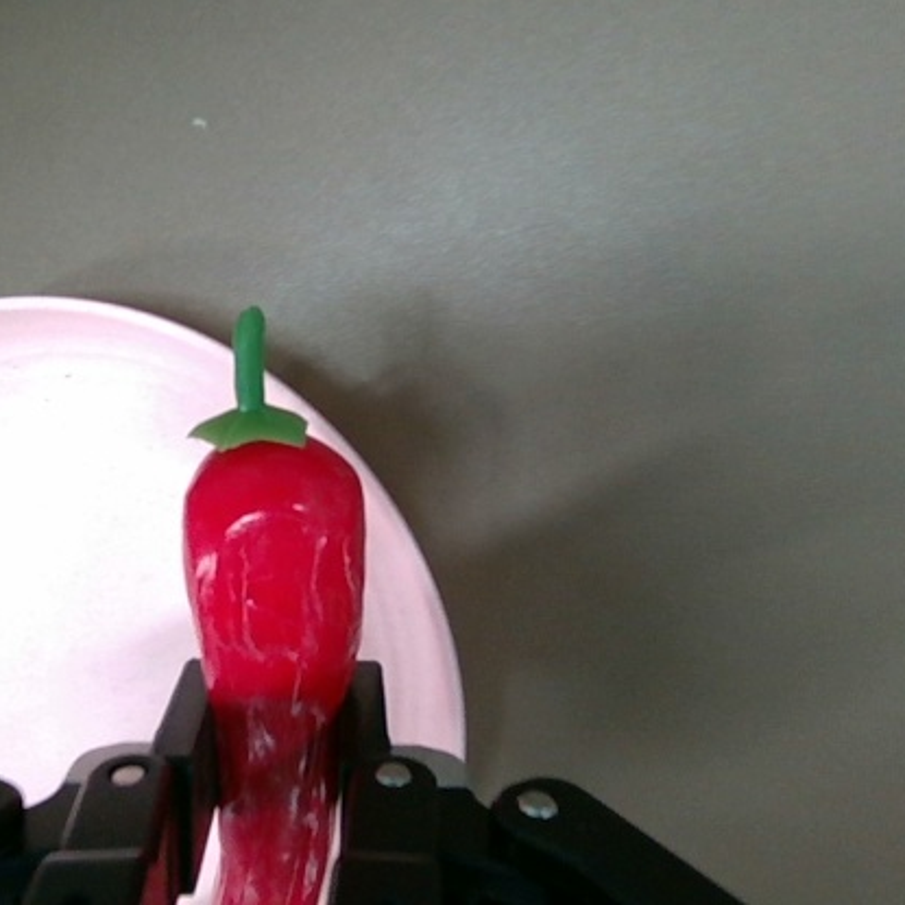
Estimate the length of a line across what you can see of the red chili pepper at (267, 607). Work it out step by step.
True span: about 2.8 cm
Endpoints: (190, 607), (363, 607)
Span in pixels = 363 - 190 = 173 px
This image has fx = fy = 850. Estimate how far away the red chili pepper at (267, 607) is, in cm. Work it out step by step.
Depth = focal length * true span / span in pixels = 850 * 2.8 / 173 = 13.8 cm
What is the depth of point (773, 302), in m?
0.189
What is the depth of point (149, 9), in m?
0.210
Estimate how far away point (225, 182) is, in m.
0.210
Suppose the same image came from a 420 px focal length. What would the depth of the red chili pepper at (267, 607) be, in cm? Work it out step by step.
Depth = focal length * true span / span in pixels = 420 * 2.8 / 173 = 6.8 cm
